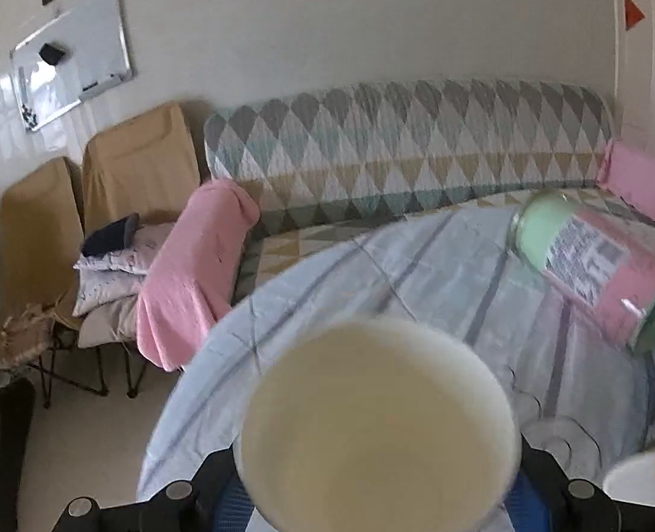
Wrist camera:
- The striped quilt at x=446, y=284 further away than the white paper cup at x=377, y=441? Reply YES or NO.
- YES
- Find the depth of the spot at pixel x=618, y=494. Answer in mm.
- 79 mm
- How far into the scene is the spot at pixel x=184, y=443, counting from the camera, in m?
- 0.186 m
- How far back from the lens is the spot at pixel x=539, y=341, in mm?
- 202 mm
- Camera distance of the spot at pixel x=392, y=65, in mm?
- 1216 mm
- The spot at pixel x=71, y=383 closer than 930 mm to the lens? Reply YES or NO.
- NO
